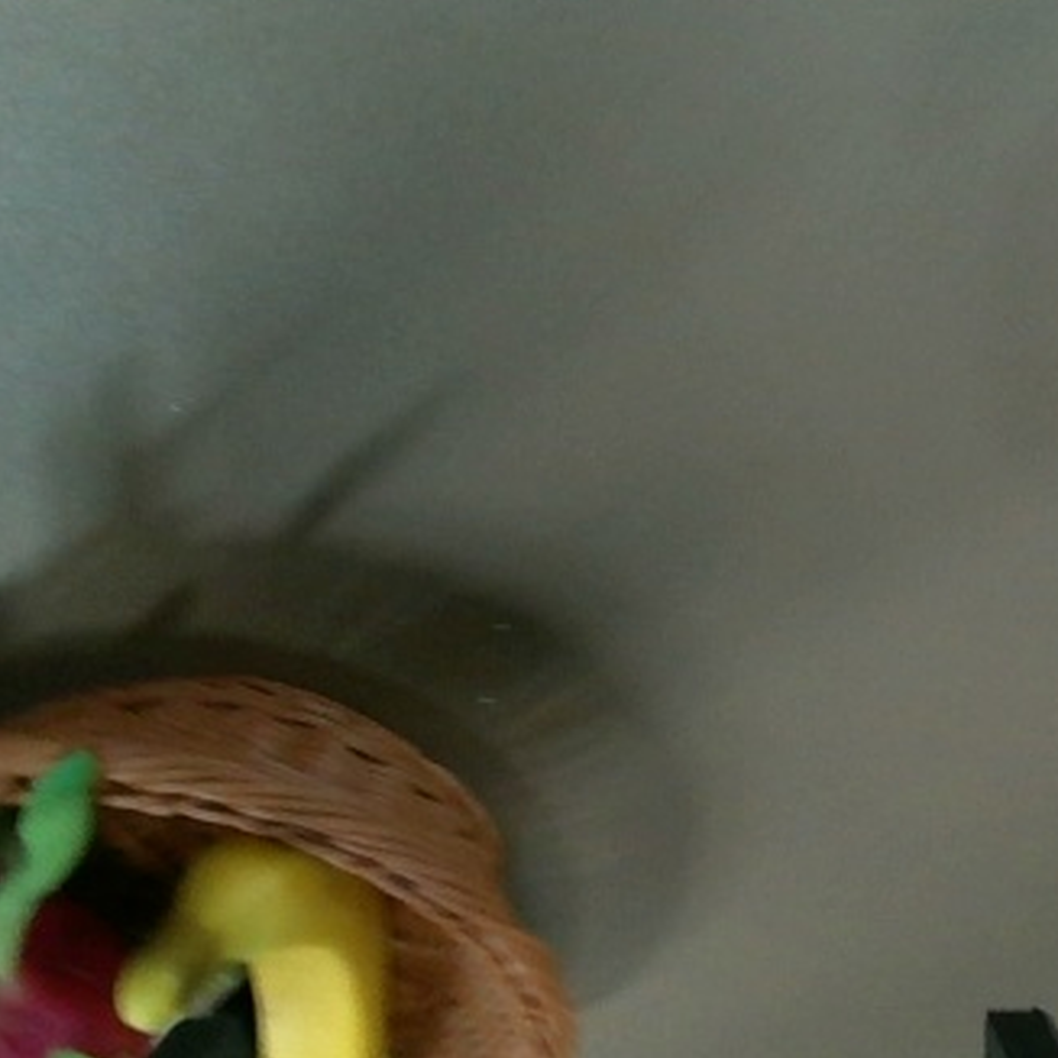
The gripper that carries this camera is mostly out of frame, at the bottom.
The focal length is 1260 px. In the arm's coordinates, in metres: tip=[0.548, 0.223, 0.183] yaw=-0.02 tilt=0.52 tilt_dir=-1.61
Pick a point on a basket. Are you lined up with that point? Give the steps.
Basket: at (208, 758)
Going straight down, the gripper lands at: (650, 374)
Offset right in the picture ≈ -0.109 m
Offset up in the picture ≈ -0.070 m
Picture right, in the arm's axes = (cos(yaw), sin(yaw)) = (cos(-0.02), sin(-0.02)) = (1.000, -0.020)
Picture up, in the arm's axes = (-sin(yaw), cos(yaw)) = (0.020, 1.000)
Move = offset right × picture right + offset up × picture up = -0.109 × (1.000, -0.020) + (-0.070) × (0.020, 1.000) = (-0.110, -0.068) m
Goal = tip + move = (0.548, 0.223) + (-0.110, -0.068) = (0.438, 0.155) m
Distance to move = √((-0.110)² + (-0.068)²) = 0.129 m
Lined up (within 0.02 m)? 0.129 ≥ 0.02, so no
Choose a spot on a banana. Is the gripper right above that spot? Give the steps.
Banana: at (273, 910)
Going straight down, the gripper lands at: (650, 374)
Offset right in the picture ≈ -0.100 m
Offset up in the picture ≈ -0.115 m
Picture right, in the arm's axes = (cos(yaw), sin(yaw)) = (cos(-0.02), sin(-0.02)) = (1.000, -0.020)
Picture up, in the arm's axes = (-sin(yaw), cos(yaw)) = (0.020, 1.000)
Move = offset right × picture right + offset up × picture up = -0.100 × (1.000, -0.020) + (-0.115) × (0.020, 1.000) = (-0.102, -0.113) m
Goal = tip + move = (0.548, 0.223) + (-0.102, -0.113) = (0.446, 0.110) m
Distance to move = √((-0.102)² + (-0.113)²) = 0.152 m
Lined up (within 0.02 m)? 0.152 ≥ 0.02, so no
